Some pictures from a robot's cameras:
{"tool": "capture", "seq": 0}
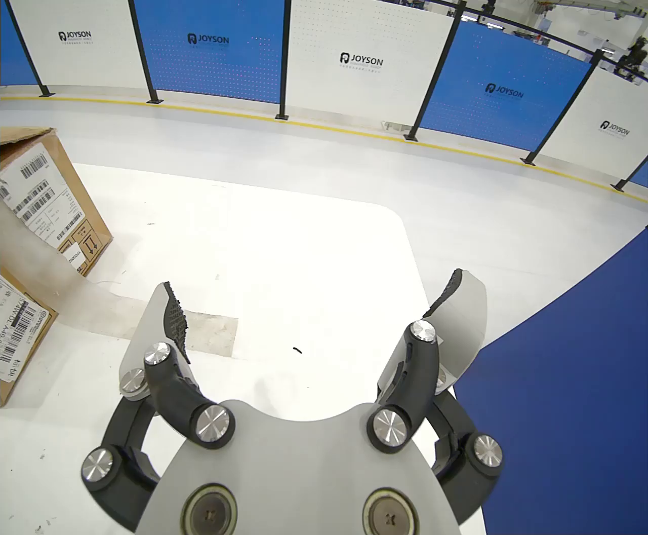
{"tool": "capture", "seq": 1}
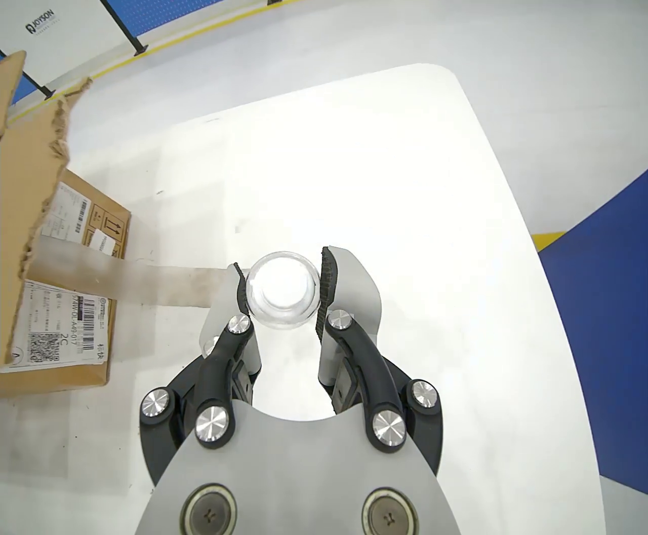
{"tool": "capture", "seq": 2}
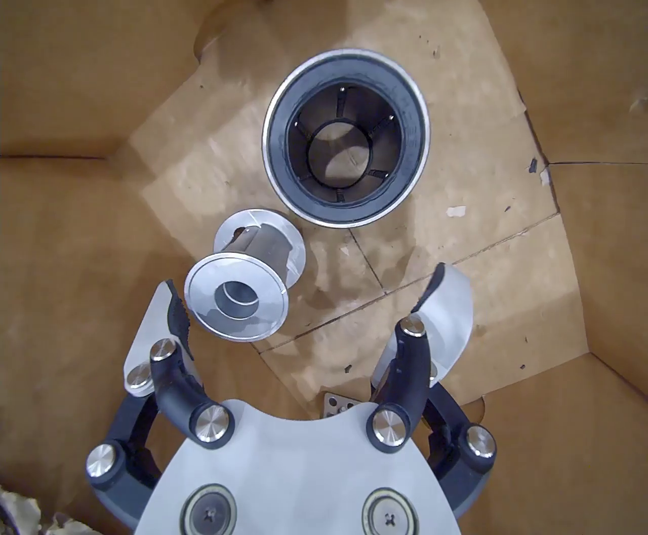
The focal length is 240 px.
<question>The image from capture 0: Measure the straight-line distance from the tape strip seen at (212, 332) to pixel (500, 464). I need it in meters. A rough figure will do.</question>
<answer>0.28 m</answer>
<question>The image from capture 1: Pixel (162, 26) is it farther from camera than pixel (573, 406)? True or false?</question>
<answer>True</answer>
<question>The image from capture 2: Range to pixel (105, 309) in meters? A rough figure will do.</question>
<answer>0.11 m</answer>
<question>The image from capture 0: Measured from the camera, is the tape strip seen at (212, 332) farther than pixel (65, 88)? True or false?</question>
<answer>False</answer>
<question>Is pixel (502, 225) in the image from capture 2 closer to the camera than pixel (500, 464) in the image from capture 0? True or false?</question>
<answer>False</answer>
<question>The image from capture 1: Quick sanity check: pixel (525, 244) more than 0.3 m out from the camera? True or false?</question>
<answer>False</answer>
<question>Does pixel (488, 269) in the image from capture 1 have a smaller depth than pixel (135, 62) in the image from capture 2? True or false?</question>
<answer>False</answer>
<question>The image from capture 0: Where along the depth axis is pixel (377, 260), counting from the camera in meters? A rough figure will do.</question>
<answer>0.39 m</answer>
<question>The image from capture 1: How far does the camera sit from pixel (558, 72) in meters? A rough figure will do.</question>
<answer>1.10 m</answer>
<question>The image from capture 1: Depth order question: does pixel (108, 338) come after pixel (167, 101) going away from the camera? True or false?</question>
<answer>False</answer>
